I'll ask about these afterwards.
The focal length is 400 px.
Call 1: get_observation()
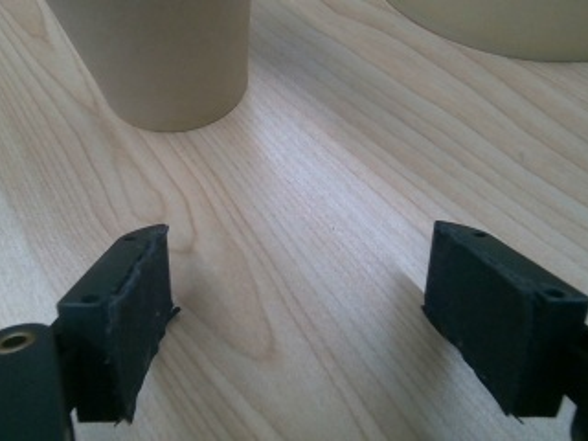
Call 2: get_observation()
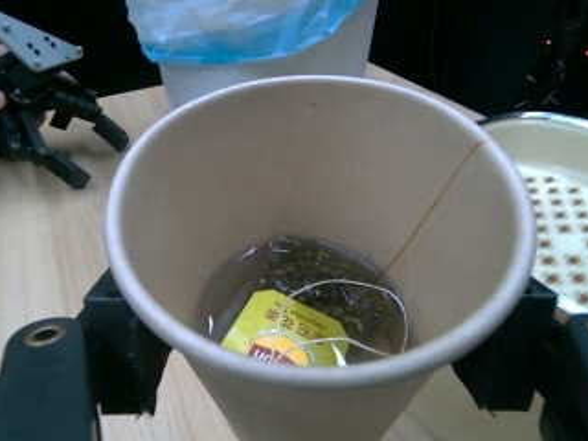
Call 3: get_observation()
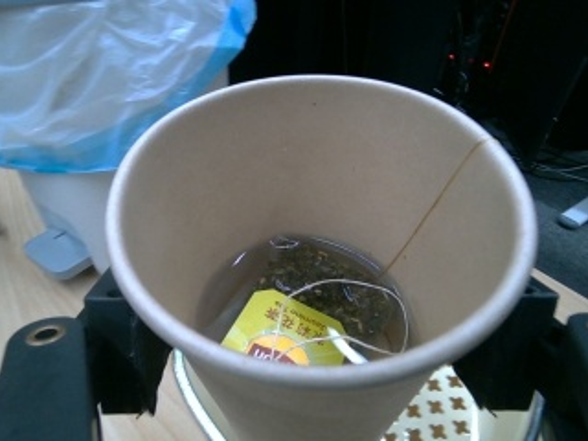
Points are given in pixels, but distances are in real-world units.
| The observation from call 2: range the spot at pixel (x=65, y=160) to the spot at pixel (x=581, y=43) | 209 cm |
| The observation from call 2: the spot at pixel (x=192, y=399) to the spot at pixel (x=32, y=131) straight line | 29 cm |
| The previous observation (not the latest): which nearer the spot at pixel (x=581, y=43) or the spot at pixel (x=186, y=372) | the spot at pixel (x=186, y=372) |
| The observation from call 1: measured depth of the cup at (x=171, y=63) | 11 cm |
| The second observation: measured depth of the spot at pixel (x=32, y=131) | 35 cm |
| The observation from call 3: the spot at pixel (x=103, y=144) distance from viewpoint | 26 cm |
